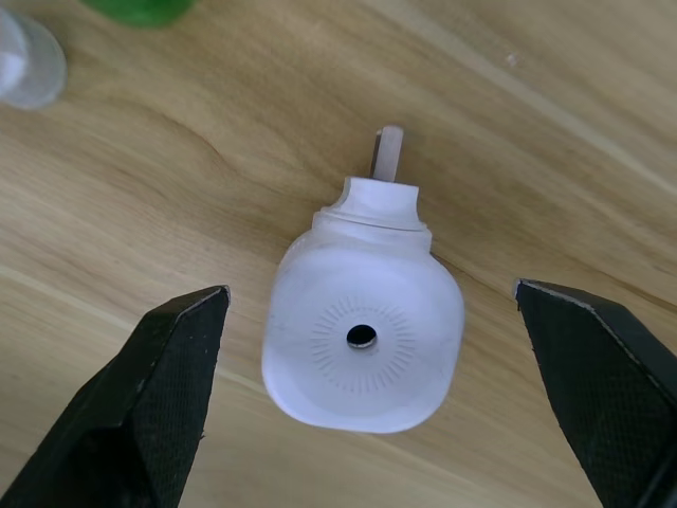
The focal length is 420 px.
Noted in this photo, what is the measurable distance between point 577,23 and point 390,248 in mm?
100

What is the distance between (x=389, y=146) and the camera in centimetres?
12.5

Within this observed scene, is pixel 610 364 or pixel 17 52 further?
pixel 17 52

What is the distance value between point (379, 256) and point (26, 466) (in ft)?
0.26

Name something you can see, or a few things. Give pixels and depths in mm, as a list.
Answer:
- heater (362, 336): 112 mm

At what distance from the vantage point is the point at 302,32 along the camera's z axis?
0.418ft

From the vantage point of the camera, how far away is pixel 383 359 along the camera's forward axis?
112mm

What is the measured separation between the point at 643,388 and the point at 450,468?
0.13 m

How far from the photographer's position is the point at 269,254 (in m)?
0.14

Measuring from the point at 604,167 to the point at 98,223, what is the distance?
0.18 meters

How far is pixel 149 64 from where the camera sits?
12.7cm

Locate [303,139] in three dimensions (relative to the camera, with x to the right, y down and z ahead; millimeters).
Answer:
(-12, -37, 136)

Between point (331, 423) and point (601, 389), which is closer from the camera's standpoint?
point (601, 389)

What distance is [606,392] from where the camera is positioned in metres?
0.07

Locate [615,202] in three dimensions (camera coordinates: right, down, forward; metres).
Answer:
(0.100, -0.018, 0.148)

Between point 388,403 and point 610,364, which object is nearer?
point 610,364

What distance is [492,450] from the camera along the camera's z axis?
0.565 feet

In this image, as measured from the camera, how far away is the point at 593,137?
0.467 ft
